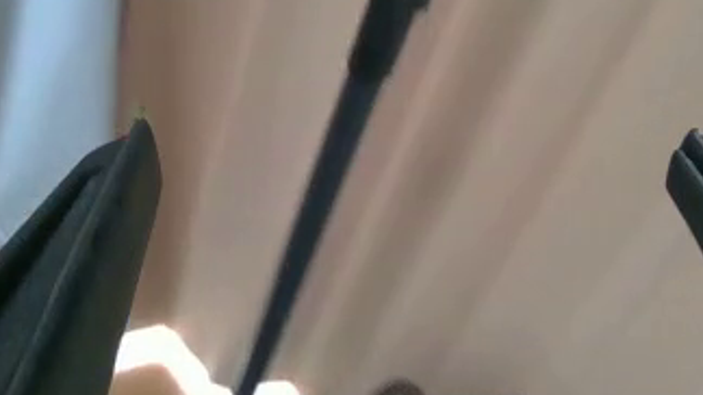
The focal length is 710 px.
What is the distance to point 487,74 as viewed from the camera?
24.47 inches

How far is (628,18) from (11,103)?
0.529 m

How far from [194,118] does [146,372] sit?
399 millimetres

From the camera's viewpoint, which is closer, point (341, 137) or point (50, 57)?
point (341, 137)

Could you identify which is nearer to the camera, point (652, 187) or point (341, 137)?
point (341, 137)

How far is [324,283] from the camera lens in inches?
32.26

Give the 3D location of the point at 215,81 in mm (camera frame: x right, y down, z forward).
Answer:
(-130, -111, 675)

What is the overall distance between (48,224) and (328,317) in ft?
2.421

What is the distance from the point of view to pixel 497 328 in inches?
32.07

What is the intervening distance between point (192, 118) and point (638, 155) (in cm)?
43.2

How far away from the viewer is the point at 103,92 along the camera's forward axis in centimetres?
64.7

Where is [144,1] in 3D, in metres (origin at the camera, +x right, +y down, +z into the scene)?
(-0.185, -0.175, 0.628)

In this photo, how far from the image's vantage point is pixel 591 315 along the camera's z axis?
0.778m

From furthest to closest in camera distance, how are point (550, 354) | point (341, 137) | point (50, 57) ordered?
point (550, 354) → point (50, 57) → point (341, 137)

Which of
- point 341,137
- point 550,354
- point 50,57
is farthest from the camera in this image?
point 550,354

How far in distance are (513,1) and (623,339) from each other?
0.426m

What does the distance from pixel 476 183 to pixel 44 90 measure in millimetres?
407

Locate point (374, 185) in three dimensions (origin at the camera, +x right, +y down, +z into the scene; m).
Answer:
(0.023, -0.012, 0.717)

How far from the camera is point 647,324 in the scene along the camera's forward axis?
2.526 ft

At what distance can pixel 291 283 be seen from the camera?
464 millimetres

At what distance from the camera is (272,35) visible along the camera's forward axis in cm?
63.6

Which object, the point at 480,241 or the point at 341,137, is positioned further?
the point at 480,241

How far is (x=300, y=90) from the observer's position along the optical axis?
2.183 ft
